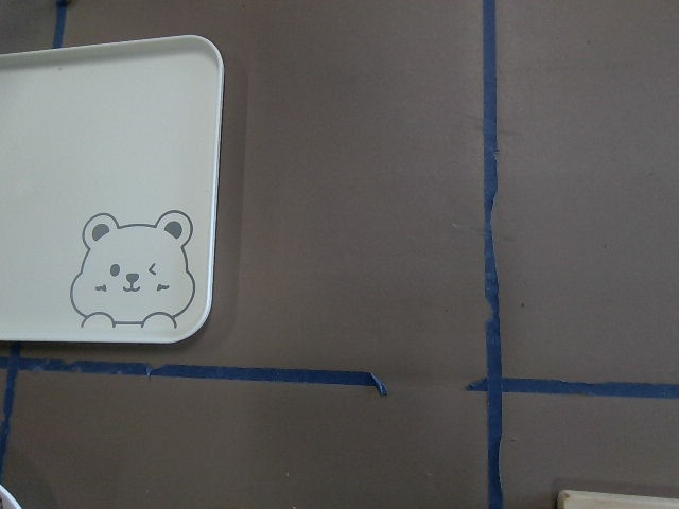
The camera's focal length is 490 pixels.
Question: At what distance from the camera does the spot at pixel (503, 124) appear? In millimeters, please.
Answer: 389

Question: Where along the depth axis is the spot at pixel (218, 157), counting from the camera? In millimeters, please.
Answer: 420

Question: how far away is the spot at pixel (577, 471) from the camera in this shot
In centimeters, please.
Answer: 33.6

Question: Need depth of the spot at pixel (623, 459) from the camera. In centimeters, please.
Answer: 33.3

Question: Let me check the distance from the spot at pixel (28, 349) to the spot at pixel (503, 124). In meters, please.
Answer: 0.439

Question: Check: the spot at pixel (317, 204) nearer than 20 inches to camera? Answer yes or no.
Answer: yes

